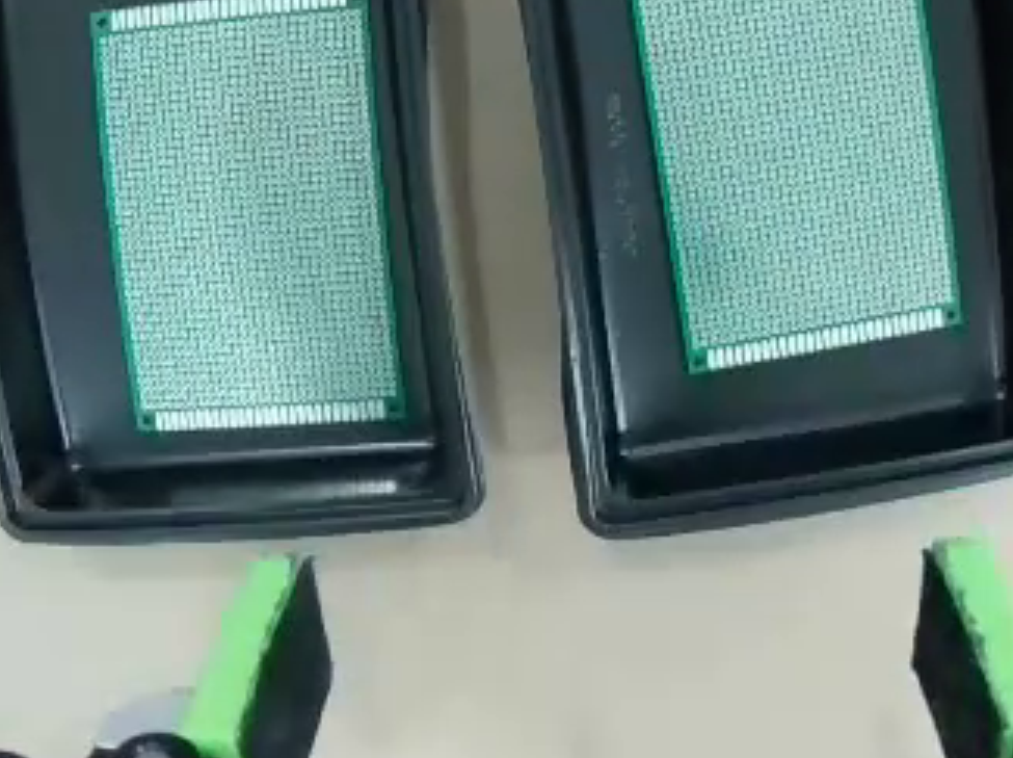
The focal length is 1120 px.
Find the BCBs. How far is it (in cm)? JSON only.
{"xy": [793, 132], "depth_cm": 30.2}
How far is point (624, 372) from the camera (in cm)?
30.8
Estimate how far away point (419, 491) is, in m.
0.284
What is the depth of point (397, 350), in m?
0.304
